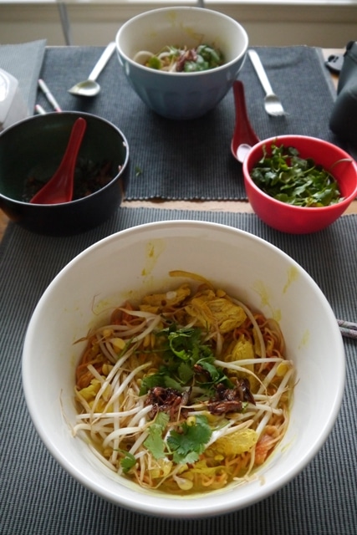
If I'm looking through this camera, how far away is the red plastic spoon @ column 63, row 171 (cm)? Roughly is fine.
62 cm

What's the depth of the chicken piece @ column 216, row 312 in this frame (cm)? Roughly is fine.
51 cm

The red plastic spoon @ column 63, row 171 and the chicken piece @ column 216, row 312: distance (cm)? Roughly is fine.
21 cm

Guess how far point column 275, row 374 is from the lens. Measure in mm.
479 mm

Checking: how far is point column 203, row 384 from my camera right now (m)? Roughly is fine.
0.47 m

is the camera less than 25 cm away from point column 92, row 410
no

